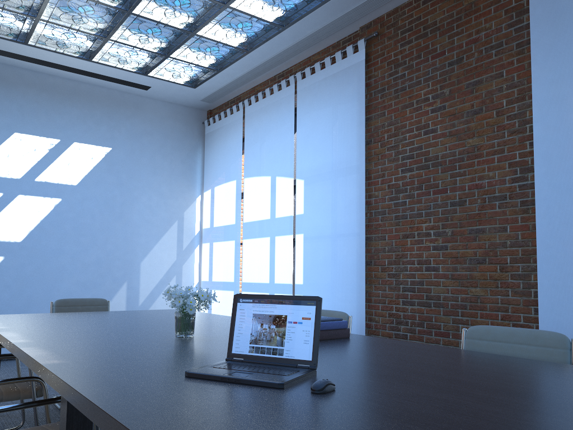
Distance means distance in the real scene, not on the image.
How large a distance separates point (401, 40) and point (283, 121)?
1979 millimetres

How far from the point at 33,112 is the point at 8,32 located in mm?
1283

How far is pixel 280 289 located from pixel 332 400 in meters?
5.03

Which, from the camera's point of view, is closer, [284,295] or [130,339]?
[284,295]

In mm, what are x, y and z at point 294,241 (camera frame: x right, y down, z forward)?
(117, 90, 7139)

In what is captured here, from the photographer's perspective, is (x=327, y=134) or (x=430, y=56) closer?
(x=430, y=56)

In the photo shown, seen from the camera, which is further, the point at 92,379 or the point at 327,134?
the point at 327,134

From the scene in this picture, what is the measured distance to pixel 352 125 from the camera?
18.2 ft

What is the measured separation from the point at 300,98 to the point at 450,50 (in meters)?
2.18

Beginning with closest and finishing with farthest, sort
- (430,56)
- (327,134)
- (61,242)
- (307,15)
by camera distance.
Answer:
(430,56)
(307,15)
(327,134)
(61,242)

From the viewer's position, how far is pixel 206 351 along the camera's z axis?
7.56 feet

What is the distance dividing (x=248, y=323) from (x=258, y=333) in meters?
0.06

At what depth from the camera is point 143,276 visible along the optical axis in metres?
7.76

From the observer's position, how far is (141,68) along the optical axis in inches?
271

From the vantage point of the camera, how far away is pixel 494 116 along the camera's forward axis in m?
4.25

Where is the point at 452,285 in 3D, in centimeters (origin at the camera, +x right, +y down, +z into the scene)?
(150, 46, 447)

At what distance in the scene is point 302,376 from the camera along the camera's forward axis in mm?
1691

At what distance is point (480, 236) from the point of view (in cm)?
428

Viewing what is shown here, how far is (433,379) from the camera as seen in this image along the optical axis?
1745 mm

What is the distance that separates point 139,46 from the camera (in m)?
6.22

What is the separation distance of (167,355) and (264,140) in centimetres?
511

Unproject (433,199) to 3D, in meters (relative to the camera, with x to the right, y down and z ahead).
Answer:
(1.40, -0.34, 4.70)

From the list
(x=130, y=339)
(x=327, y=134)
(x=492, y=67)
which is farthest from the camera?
(x=327, y=134)
